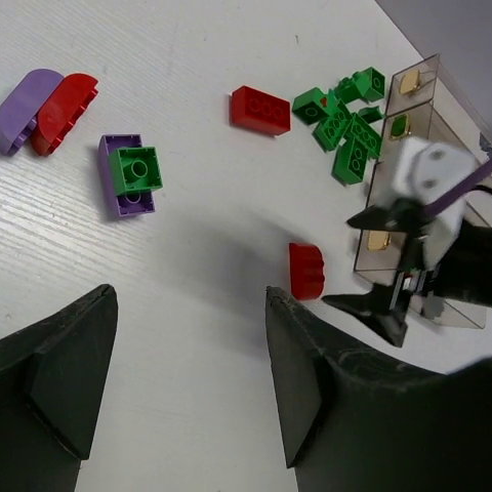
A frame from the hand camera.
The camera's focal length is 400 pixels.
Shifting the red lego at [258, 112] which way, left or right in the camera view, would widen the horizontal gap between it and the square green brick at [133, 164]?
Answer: right
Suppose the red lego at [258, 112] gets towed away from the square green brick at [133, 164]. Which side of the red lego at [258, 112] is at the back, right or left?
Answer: left
